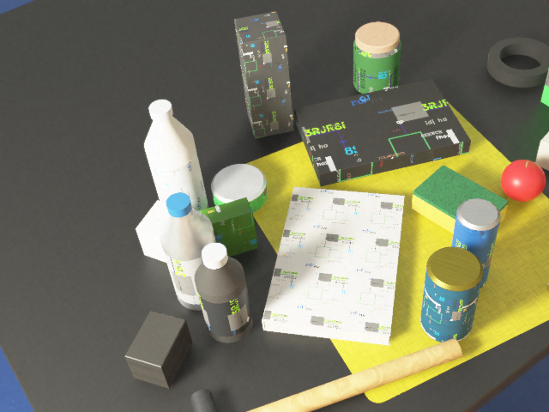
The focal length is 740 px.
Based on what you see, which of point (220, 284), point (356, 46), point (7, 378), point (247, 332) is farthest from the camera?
point (7, 378)

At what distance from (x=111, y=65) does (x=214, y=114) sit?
0.263 metres

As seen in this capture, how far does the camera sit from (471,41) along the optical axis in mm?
1365

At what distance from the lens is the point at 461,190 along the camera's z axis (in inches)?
42.01

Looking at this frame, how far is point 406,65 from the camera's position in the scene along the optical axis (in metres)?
1.333

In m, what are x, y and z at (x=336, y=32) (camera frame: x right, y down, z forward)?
(0.120, -0.335, 1.420)

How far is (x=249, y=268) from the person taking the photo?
1.051m

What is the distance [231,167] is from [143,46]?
43.4 centimetres

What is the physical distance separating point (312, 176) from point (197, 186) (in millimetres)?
197

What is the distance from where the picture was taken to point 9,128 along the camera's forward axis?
1306mm

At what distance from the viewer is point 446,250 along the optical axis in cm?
88.9

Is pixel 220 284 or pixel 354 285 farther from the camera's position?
pixel 354 285

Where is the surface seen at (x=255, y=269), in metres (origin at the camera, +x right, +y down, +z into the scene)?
(-0.027, 0.090, 1.049)

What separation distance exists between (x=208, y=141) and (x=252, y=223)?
0.259 meters

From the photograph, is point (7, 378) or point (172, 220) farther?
point (7, 378)

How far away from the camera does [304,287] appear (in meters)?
0.992

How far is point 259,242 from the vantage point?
42.58 inches

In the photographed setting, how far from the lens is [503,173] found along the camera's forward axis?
1.077 meters

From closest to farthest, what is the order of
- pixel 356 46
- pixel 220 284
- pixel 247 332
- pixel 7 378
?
1. pixel 220 284
2. pixel 247 332
3. pixel 356 46
4. pixel 7 378

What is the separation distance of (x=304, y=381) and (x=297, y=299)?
11.2 centimetres

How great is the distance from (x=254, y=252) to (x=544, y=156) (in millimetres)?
464

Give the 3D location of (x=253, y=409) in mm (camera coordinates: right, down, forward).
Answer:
(-25, 243, 879)
